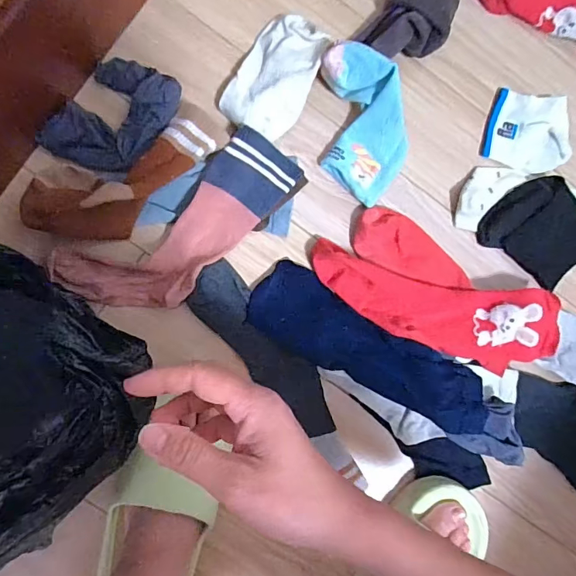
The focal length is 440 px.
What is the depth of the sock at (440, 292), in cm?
49.4
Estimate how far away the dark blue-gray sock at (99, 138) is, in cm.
47.0
